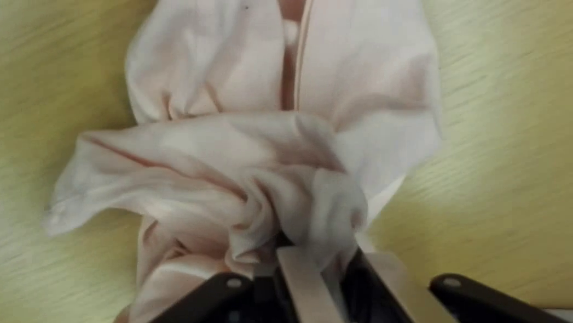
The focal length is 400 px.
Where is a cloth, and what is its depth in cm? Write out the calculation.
Position in the image: (283, 86)
Opposite edges: (52, 198), (438, 70)
Size in pixels = sqrt((438 - 52)**2 + (198 - 70)**2) = 407 px
True size ~ 16.8 cm
Depth = focal length * true size / size in pixels = 400 * 16.8 / 407 = 16.5 cm
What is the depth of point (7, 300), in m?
0.22
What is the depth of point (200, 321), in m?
0.10
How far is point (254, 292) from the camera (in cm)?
12.2
